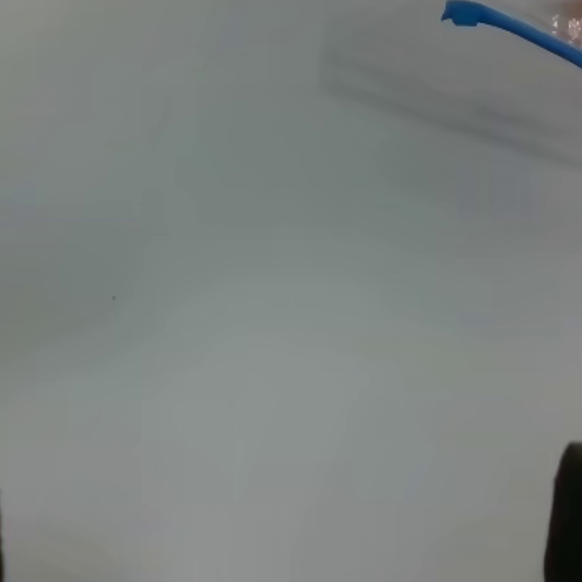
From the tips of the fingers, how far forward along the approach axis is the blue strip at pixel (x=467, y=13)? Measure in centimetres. 35.7 centimetres.
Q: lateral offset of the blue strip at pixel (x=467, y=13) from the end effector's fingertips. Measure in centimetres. Best guess: 9.4 centimetres to the right.
